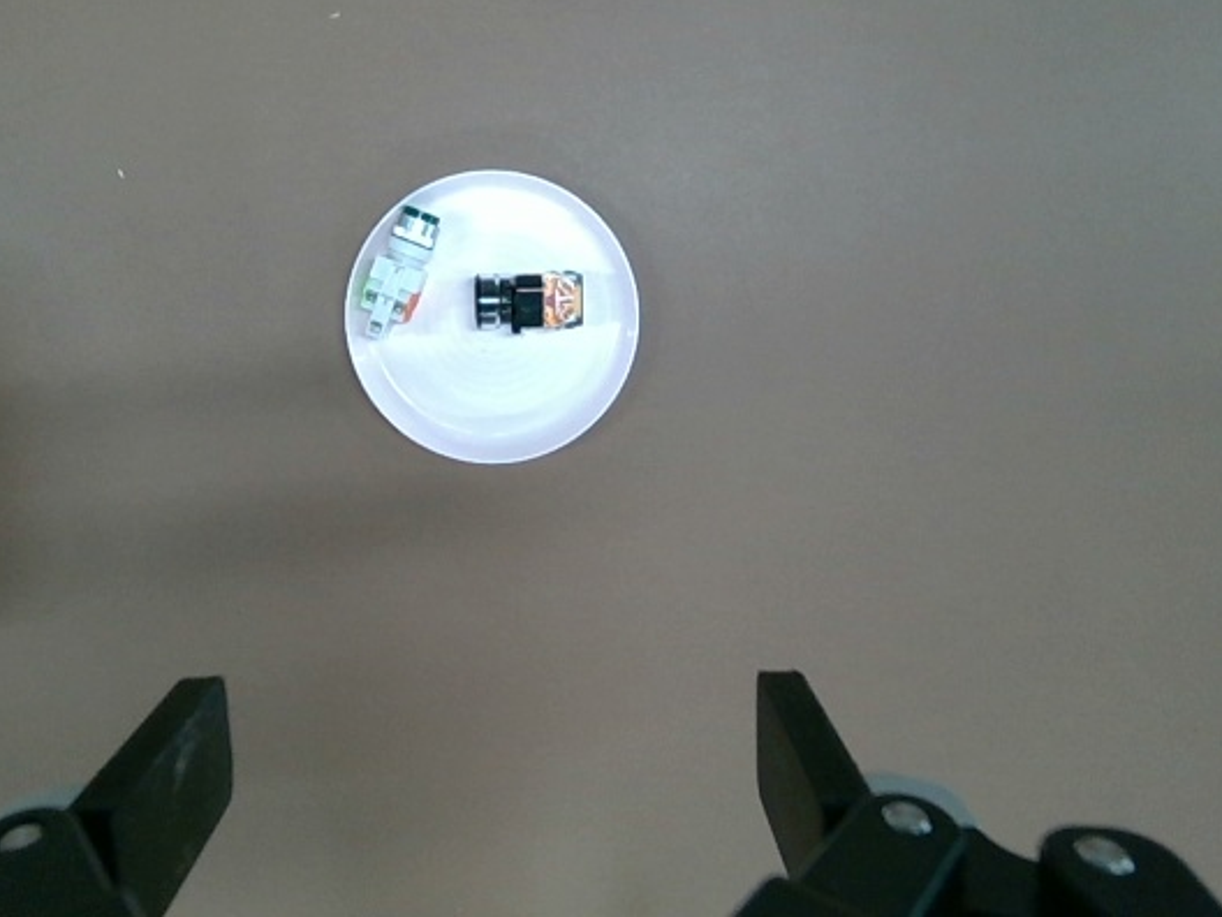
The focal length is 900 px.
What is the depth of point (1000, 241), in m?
0.586
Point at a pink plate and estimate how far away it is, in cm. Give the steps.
Location: (503, 413)
Endpoints: (388, 213), (596, 421)
Apparent size = √((596 - 388)² + (421 - 213)²) = 294 px
Actual size ≈ 18.5 cm
Distance from the camera = focal length · actual size / apparent size = 900 · 18.5 / 294 = 56.6 cm
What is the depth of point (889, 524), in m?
0.607
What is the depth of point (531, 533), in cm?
59.9
